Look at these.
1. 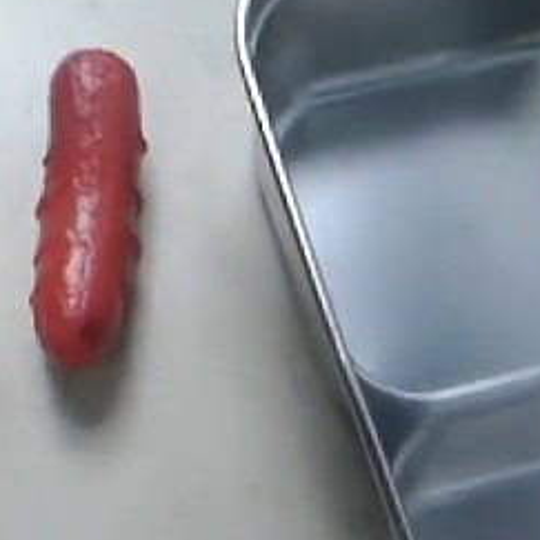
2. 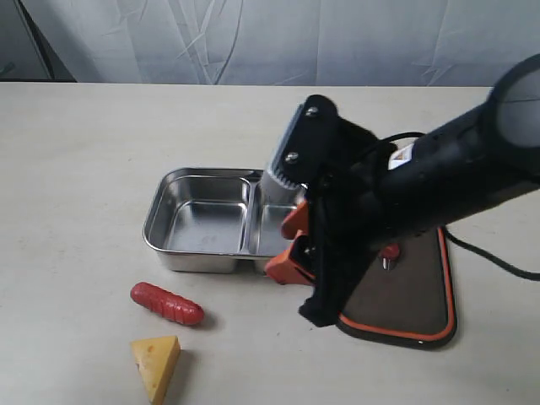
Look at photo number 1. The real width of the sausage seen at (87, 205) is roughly 0.030 metres.
